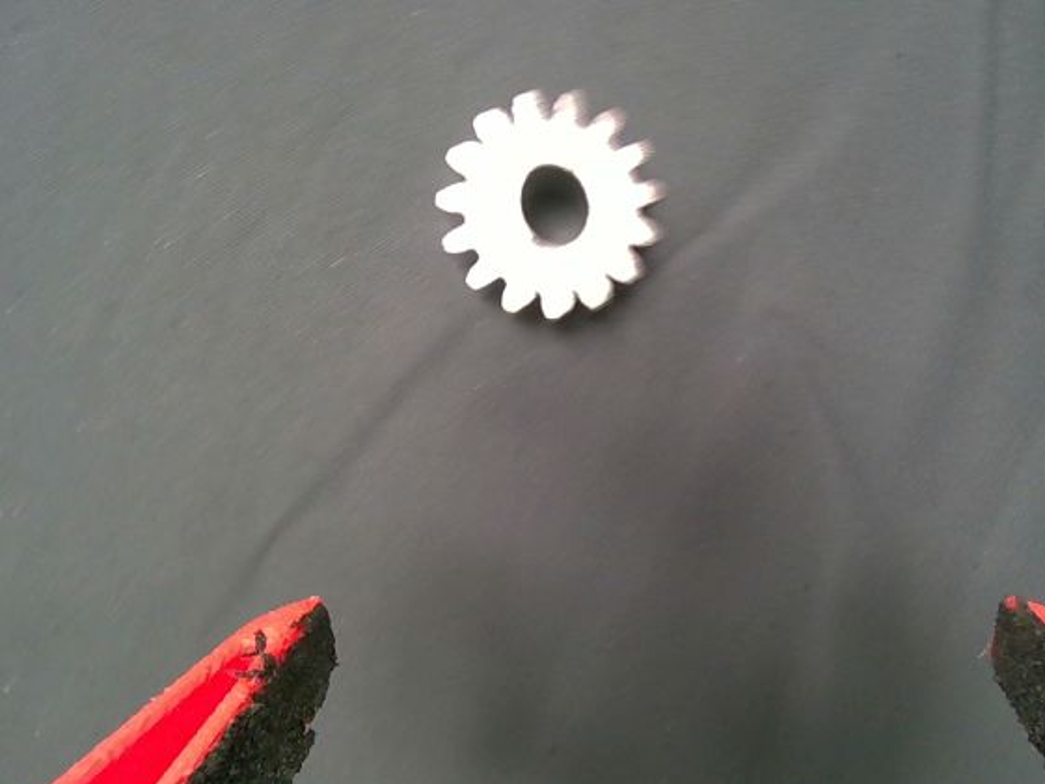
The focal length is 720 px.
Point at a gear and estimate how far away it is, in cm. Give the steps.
Position in the image: (541, 138)
Edge pixels: (438, 205), (647, 205)
Apparent size = 647 - 438 = 209 px
Actual size ≈ 4.2 cm
Depth = focal length * actual size / apparent size = 720 * 4.2 / 209 = 14.5 cm
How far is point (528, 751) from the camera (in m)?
0.173
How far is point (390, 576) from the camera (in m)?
0.164
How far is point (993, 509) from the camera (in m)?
0.178
